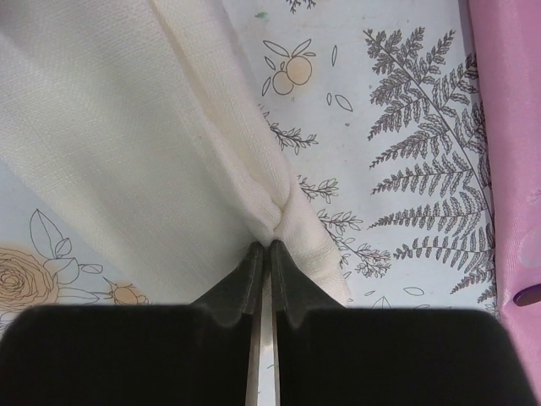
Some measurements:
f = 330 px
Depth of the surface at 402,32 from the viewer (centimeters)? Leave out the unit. 12.1
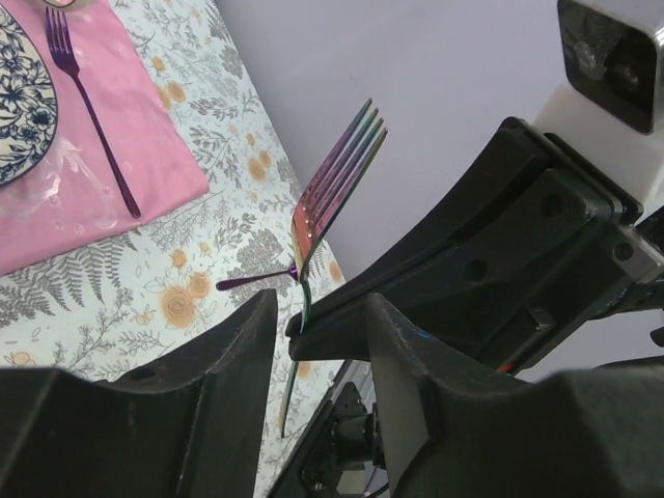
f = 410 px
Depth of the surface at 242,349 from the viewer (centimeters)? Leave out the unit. 9.0
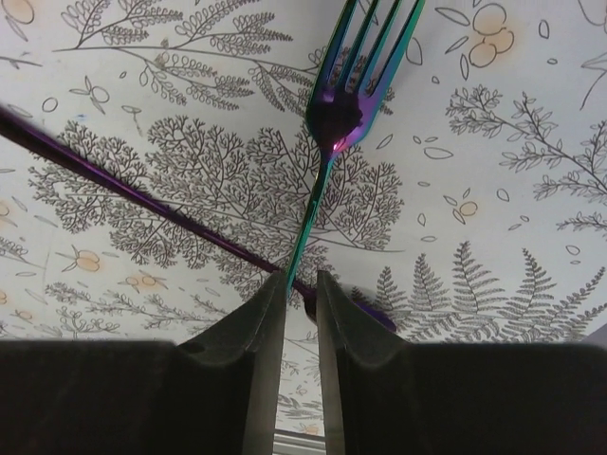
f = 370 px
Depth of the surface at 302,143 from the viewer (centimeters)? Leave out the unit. 13.9
